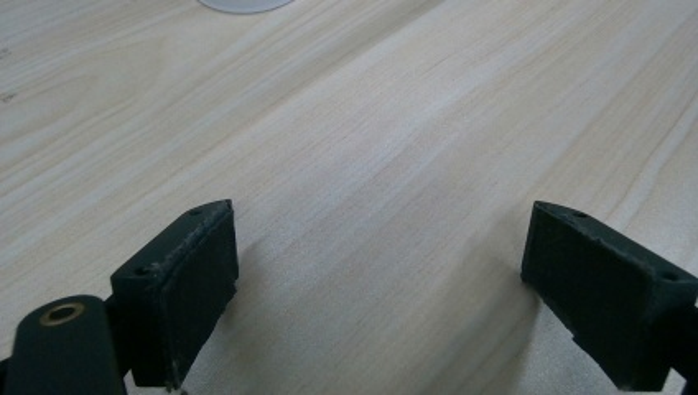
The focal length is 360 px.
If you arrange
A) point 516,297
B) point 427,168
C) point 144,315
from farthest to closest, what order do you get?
point 427,168, point 516,297, point 144,315

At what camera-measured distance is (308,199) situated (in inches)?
4.87

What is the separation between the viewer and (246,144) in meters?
0.135

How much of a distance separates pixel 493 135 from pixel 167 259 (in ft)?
0.385

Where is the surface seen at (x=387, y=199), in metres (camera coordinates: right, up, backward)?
(0.013, -0.001, -0.123)

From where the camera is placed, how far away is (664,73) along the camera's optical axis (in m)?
0.148

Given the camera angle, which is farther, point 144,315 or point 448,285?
point 448,285

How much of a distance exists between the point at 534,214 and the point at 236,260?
0.079 metres

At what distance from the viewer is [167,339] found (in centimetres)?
6.1

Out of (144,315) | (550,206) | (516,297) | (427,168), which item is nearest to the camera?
(144,315)

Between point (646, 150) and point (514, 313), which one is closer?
point (514, 313)

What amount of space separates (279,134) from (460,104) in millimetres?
72

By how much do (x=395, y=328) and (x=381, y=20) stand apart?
13.5 centimetres

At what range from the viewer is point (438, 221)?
11.9 cm

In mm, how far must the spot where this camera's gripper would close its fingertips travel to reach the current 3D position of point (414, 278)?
21

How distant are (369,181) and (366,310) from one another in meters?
0.044

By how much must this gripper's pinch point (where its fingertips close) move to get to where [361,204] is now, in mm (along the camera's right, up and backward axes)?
(-5, 5, -9)

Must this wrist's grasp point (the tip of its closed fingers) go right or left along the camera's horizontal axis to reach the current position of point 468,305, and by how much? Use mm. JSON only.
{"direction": "right", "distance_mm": 26}

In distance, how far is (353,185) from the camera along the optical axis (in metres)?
0.126

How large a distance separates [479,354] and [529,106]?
9.7 cm

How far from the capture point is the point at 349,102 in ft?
0.469

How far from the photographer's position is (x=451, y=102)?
14.2 cm

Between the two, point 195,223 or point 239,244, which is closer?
point 195,223

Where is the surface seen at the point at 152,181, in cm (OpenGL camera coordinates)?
(-7.1, 0.6, -12.8)

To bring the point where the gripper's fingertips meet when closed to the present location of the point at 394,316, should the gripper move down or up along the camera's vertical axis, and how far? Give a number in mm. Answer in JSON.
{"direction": "down", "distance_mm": 28}

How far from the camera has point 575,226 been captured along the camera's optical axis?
7.7 cm

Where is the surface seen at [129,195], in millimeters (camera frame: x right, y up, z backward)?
(-78, 1, -125)
